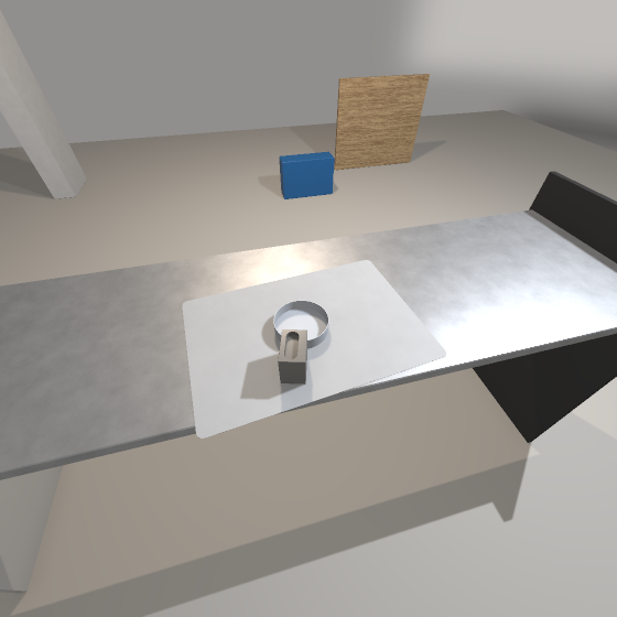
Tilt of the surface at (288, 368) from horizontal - 90°
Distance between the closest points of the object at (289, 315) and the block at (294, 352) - 0.3 in
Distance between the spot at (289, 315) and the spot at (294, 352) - 6.4 in
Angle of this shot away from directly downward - 45°
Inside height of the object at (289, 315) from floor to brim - 1.0 in
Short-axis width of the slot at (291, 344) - 1.0 in
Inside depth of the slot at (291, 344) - 0.4 in
